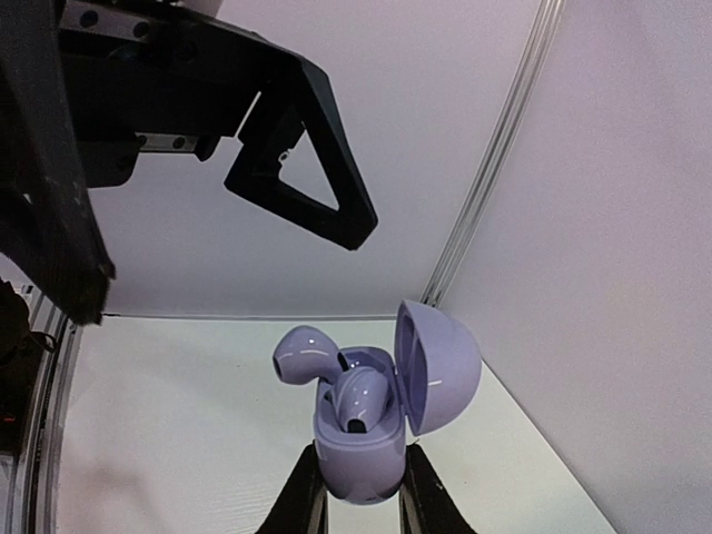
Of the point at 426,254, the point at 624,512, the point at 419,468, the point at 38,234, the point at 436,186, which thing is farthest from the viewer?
the point at 426,254

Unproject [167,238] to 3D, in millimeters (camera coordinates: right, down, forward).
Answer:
(-298, -43, 544)

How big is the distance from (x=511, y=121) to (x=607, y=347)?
0.437 metres

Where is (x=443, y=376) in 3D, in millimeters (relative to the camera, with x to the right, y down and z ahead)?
(19, 25, 82)

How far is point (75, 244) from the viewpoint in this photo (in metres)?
0.047

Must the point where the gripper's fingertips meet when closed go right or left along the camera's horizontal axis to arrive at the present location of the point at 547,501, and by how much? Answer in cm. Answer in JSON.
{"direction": "right", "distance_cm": 27.7}

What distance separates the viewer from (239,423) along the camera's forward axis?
43.4cm

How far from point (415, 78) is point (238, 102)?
49.1cm

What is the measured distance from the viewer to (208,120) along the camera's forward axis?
0.141 meters

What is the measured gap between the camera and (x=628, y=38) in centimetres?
42.4

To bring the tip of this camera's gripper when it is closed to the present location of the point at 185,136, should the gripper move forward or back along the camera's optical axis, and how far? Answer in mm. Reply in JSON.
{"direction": "forward", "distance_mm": 47}

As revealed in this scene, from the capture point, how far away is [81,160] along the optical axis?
0.326ft

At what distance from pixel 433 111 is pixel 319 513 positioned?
0.628m

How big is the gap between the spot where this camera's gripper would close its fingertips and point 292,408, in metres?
0.423

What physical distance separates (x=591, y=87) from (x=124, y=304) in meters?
0.874

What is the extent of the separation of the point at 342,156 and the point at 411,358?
0.076 m

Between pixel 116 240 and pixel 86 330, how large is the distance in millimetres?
147

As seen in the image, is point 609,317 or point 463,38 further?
point 463,38

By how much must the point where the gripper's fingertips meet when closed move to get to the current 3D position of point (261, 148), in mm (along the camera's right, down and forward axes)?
(-41, -102, 58)

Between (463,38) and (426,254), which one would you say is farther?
(426,254)

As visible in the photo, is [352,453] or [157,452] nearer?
[352,453]

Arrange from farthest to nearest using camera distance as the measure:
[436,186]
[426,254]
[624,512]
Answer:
[426,254], [436,186], [624,512]

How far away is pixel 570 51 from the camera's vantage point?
1.725 ft

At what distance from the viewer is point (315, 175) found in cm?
58.6

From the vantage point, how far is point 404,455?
7.7cm

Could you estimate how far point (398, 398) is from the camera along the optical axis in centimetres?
8.4

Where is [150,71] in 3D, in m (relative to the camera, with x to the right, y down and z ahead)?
(-0.070, -0.066, 0.104)
